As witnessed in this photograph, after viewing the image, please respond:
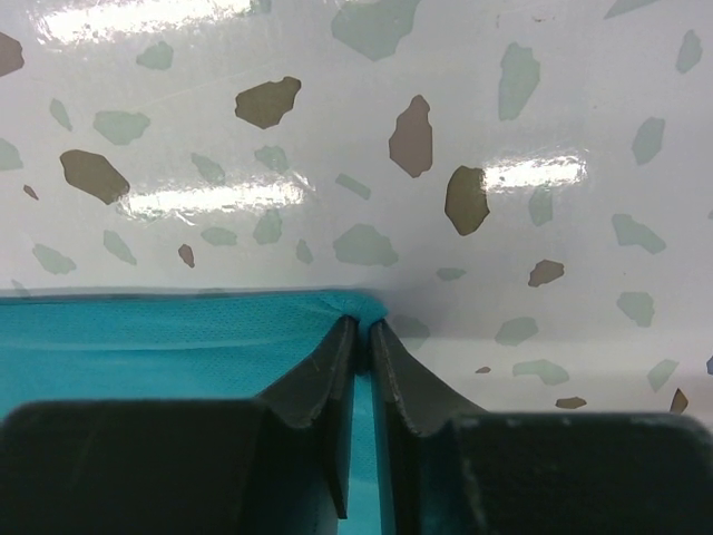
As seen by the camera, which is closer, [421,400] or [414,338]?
[421,400]

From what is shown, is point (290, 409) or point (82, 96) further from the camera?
point (82, 96)

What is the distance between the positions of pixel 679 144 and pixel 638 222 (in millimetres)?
22

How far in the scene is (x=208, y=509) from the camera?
2.9 centimetres

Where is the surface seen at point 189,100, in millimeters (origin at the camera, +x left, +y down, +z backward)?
(48, -47, -118)

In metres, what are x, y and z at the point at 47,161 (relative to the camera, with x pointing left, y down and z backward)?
(0.097, -0.035, -0.133)

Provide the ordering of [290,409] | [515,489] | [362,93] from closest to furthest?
[515,489] < [290,409] < [362,93]

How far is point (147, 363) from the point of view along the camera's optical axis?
0.566 ft

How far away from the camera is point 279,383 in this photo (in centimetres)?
8.9

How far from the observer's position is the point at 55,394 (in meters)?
0.189

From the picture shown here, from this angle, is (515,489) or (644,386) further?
(644,386)

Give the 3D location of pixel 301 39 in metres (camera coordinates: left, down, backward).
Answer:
(0.016, -0.058, -0.107)

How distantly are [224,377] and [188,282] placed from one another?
0.140 feet

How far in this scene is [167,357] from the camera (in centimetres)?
16.9

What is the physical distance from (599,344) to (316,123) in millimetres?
114

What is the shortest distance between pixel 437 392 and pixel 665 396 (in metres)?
0.117

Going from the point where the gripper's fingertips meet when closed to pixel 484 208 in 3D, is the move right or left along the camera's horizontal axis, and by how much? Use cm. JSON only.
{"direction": "right", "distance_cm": 3.5}

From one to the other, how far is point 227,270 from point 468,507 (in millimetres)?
127

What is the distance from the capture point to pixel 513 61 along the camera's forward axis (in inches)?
4.11

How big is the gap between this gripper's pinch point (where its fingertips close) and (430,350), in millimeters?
26

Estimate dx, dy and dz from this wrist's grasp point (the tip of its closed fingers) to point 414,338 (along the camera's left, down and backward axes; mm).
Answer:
(-19, 4, -3)

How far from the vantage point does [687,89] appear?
10.3cm

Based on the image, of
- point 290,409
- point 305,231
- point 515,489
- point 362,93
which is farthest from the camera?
point 305,231

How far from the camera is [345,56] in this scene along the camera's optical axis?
0.108 metres

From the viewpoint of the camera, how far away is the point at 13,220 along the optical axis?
14.6 cm

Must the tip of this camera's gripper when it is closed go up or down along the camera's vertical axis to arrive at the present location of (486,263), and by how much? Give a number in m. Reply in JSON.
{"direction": "up", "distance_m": 0.021}

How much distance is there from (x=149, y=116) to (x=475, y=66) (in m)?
0.089
